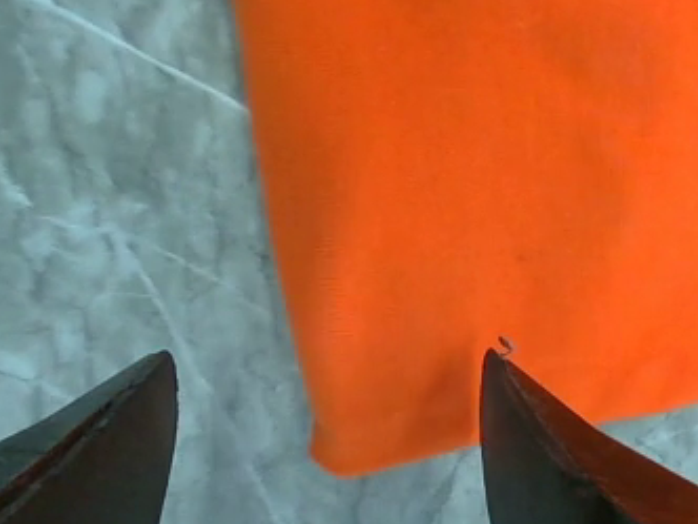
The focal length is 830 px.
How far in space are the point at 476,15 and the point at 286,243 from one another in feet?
0.19

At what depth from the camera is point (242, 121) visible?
168mm

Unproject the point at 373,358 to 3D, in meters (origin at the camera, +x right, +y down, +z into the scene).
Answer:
(0.005, 0.021, 0.177)

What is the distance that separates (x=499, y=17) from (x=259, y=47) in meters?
0.05

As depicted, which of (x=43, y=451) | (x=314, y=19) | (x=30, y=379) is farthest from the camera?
(x=30, y=379)

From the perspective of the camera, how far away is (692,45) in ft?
0.55

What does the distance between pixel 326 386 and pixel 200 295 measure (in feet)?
0.11

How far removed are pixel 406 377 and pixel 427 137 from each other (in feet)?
0.17

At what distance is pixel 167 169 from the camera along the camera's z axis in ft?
0.56

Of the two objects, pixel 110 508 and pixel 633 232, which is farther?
pixel 633 232

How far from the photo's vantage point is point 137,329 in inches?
7.05

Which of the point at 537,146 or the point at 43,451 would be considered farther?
the point at 537,146

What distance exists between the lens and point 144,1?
6.31 inches

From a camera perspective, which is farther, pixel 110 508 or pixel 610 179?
pixel 610 179

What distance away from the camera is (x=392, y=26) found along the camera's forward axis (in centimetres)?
16.0

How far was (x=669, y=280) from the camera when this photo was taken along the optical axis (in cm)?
18.0

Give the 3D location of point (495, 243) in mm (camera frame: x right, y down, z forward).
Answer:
(30, -4, 173)

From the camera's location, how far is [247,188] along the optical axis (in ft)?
0.56

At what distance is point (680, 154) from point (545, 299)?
0.04 metres

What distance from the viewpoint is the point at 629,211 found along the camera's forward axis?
0.17m

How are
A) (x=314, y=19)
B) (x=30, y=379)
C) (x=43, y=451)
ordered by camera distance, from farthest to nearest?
(x=30, y=379) > (x=314, y=19) > (x=43, y=451)

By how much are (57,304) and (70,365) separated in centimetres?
1.4

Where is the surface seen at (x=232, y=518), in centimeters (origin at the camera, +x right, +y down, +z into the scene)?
(-2.7, 6.0, 19.4)
